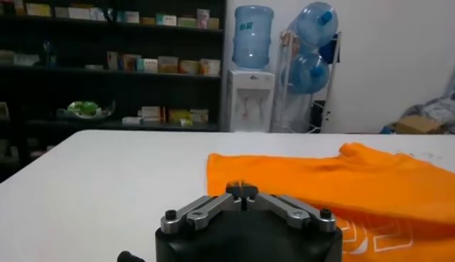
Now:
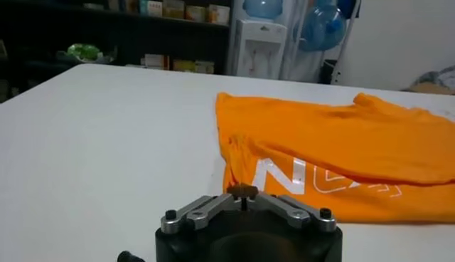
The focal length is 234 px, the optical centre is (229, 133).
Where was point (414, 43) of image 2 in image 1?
[394, 80]
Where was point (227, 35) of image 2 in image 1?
[219, 85]
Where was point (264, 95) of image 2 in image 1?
[254, 151]
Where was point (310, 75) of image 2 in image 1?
[301, 114]
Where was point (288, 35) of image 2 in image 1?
[277, 81]
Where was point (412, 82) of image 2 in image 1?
[400, 116]
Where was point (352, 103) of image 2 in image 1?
[339, 154]
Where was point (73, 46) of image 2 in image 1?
[73, 104]
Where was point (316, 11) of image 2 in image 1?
[300, 59]
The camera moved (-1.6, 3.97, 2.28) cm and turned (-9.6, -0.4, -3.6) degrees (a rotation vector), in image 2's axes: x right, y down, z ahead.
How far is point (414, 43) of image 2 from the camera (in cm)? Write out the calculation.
In image 1: (394, 80)
Lens distortion: small
With the camera's turn undone = (394, 80) rotated by (9.6, 0.4, 3.6) degrees = (409, 48)
Shift in x = 409 - 414 = -5 px, too small to triangulate
Estimated depth ≈ 197.6 cm
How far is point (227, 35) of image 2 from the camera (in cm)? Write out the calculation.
In image 1: (219, 85)
Lens distortion: small
With the camera's turn undone = (219, 85) rotated by (9.6, 0.4, 3.6) degrees = (225, 42)
Shift in y = 42 - 35 = 7 px, too small to triangulate
Estimated depth ≈ 176.6 cm
